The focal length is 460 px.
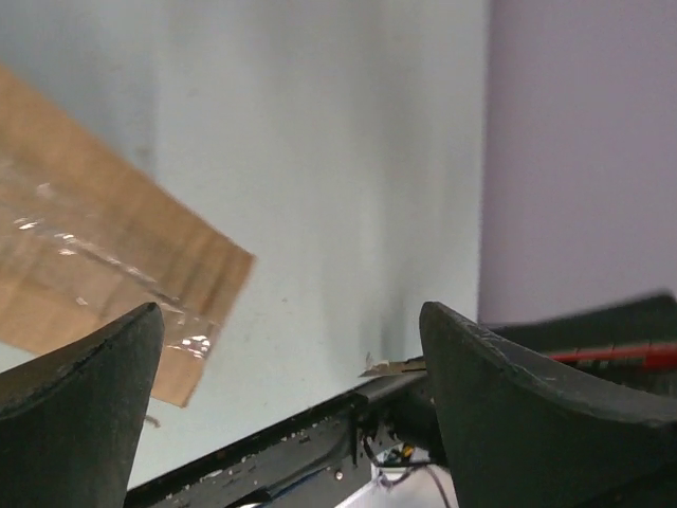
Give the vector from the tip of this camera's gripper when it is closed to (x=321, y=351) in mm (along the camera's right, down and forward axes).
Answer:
(-5, 93, 367)

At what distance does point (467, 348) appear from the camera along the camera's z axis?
0.363 ft

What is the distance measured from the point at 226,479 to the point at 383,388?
0.26m

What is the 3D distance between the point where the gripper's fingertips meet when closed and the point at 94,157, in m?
0.13

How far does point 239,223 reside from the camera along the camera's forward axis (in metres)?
0.41

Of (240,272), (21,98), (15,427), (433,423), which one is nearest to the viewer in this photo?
(15,427)

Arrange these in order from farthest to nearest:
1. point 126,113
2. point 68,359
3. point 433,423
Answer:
point 433,423, point 126,113, point 68,359

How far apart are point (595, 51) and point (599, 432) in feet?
2.65

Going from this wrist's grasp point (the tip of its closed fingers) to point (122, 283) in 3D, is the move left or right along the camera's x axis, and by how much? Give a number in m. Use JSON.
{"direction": "left", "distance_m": 0.090}

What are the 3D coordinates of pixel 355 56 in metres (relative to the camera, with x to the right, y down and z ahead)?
(0.019, -0.225, 0.522)

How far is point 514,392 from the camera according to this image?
88 millimetres

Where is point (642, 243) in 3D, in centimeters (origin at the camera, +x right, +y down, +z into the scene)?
(44.3, -1.5, 70.2)

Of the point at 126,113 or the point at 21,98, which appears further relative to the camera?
the point at 126,113

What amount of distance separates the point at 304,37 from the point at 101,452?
448 millimetres

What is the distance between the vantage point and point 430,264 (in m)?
0.69

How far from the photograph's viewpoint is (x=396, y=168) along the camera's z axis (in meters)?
0.60

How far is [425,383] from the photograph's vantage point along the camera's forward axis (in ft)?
2.25

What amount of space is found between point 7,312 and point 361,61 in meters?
0.46

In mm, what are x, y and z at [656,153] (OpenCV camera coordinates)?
(448, -142, 682)

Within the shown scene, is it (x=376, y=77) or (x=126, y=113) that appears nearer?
(x=126, y=113)

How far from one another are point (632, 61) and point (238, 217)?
630 millimetres

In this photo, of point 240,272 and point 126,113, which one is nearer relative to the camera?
point 240,272

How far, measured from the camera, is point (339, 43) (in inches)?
19.66

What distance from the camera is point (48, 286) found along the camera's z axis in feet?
0.61

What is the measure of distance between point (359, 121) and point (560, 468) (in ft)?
1.63

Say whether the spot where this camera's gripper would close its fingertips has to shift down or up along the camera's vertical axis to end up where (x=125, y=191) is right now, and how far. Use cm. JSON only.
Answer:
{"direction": "up", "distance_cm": 4.9}

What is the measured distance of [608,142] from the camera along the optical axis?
71.7 centimetres
